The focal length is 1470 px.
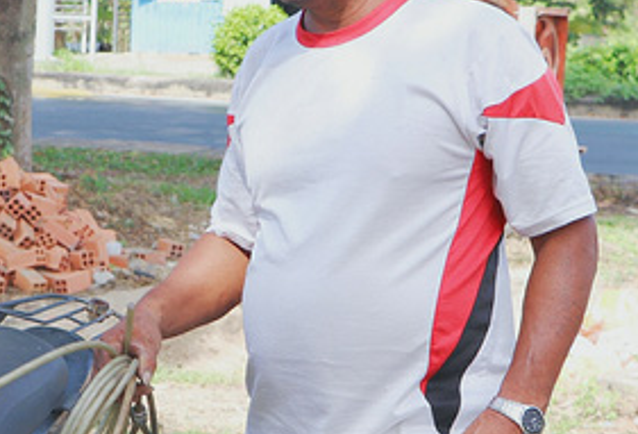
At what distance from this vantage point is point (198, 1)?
2920 cm

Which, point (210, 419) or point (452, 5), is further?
point (210, 419)

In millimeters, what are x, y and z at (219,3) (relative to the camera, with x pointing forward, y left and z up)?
(29105, 1971, 4210)

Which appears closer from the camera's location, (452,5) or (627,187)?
(452,5)

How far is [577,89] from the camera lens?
23238 mm

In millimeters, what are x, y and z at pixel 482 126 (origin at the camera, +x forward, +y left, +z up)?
(2399, -259, 145)

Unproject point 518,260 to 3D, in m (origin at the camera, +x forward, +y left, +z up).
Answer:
(9.64, -1.27, -0.28)

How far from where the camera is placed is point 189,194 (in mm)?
10607

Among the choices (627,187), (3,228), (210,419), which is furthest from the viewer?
(627,187)

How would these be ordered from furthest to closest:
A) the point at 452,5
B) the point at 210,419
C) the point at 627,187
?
the point at 627,187, the point at 210,419, the point at 452,5

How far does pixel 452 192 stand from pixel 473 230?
77mm

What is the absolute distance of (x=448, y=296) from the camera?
7.91 ft

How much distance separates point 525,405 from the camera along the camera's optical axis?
7.79 feet

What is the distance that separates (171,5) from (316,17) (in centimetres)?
2715

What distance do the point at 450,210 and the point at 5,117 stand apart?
24.3 ft

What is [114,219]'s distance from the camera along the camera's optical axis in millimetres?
9414

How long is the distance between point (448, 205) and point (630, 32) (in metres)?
28.8

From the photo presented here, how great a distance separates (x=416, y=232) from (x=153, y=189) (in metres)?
8.32

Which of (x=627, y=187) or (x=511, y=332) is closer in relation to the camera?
(x=511, y=332)

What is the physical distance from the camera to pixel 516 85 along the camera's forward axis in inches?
93.7

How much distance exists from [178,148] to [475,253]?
39.9ft

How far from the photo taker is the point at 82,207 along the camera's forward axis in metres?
9.32

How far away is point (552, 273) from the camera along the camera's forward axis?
2.42m
